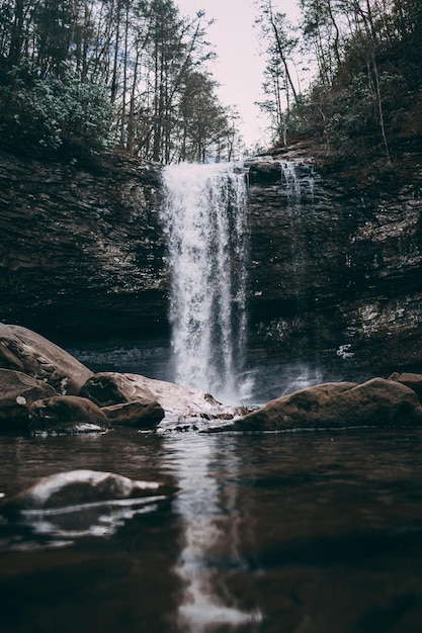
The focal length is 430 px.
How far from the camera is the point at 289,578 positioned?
5.08ft

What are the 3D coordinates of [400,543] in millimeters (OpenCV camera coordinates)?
(828, 994, 1891)

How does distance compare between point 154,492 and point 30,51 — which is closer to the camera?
point 154,492

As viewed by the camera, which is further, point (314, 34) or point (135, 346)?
point (314, 34)

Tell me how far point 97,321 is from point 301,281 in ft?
27.0

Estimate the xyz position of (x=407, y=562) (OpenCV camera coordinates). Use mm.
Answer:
(763, 957, 1679)

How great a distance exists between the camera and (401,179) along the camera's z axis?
16.0 metres

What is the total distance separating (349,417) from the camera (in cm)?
676

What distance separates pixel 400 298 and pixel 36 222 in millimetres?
13393

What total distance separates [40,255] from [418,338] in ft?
45.7

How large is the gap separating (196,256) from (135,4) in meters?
14.5

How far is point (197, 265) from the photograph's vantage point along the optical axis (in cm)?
1727

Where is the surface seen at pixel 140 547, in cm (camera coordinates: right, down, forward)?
(-32, 103, 193)

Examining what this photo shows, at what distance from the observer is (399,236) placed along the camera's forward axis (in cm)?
1586

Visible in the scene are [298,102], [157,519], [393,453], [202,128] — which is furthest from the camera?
[202,128]

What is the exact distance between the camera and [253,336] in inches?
693

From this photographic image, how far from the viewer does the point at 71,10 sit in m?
17.9

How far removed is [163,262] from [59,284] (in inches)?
156

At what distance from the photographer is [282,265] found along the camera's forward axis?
1691 centimetres

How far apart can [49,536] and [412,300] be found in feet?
52.8

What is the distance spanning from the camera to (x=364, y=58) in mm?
19172

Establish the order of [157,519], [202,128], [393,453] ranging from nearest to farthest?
[157,519]
[393,453]
[202,128]

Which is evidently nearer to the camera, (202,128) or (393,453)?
(393,453)
